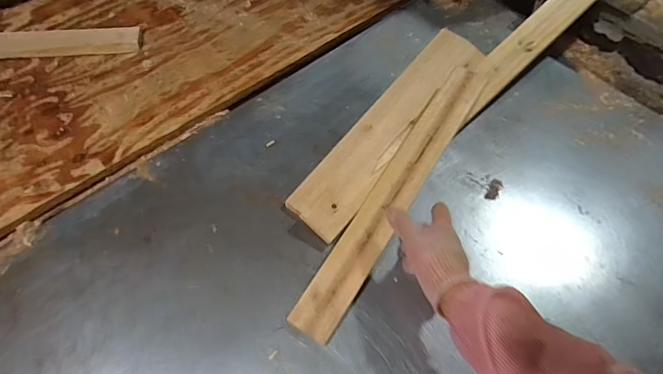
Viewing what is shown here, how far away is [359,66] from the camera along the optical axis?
32.25 inches

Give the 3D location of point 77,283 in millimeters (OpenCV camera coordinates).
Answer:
(-350, 133, 593)

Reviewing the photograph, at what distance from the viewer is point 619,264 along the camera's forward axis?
2.030ft

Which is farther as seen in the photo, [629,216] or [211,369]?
[629,216]

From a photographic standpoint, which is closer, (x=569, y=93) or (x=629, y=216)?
(x=629, y=216)

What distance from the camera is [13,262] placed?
602 millimetres

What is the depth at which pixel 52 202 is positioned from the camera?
25.30 inches

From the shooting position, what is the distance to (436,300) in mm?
496

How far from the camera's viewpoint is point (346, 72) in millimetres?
807

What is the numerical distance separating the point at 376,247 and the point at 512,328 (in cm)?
22.3

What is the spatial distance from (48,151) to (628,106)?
99.4 cm

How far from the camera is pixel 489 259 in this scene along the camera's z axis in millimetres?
630

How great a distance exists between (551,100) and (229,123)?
1.925ft

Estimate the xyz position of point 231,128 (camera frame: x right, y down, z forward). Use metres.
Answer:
(-0.170, -0.098, 0.732)

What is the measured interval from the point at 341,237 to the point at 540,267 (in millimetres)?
289

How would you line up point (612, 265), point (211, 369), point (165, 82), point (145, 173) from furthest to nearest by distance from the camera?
point (165, 82) → point (145, 173) → point (612, 265) → point (211, 369)

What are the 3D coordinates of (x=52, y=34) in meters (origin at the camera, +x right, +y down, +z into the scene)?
(-0.521, -0.284, 0.803)

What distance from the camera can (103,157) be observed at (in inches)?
26.89

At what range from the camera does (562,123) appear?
76.9 cm

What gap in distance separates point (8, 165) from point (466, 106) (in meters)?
0.72

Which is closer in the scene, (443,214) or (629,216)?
(443,214)

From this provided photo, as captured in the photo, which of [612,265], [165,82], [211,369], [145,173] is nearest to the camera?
[211,369]

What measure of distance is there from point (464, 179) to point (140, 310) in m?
0.52
